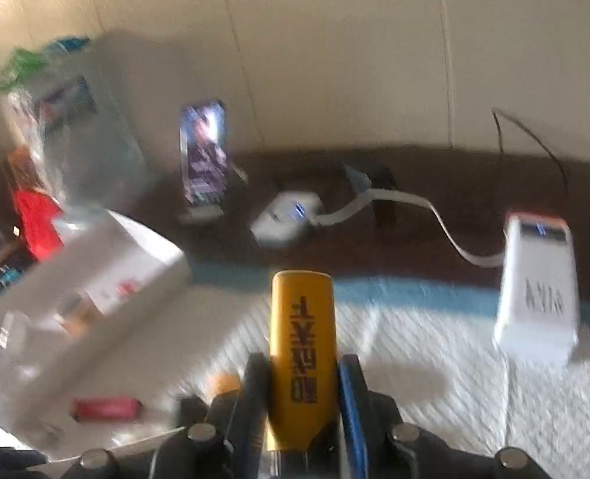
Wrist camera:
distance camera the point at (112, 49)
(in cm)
75.6 centimeters
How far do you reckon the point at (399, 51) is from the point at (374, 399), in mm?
604 millimeters
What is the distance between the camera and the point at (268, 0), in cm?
57.1 centimeters
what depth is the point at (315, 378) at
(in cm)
11.4 centimeters
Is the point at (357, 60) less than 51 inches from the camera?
yep
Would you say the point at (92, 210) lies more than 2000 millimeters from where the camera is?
nope
